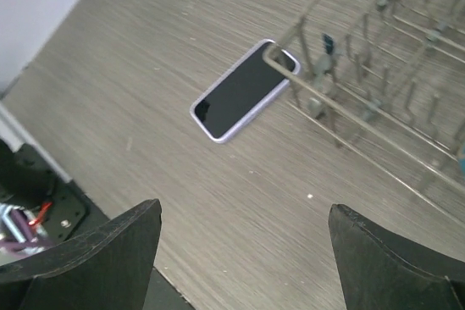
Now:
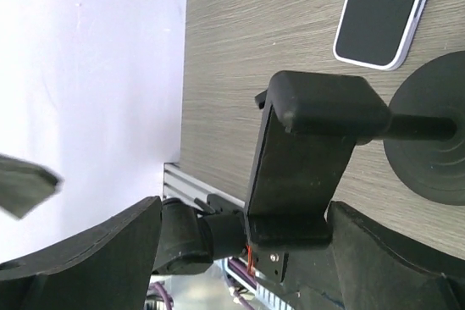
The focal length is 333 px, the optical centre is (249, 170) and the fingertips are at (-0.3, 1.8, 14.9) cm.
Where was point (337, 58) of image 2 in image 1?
[190, 112]
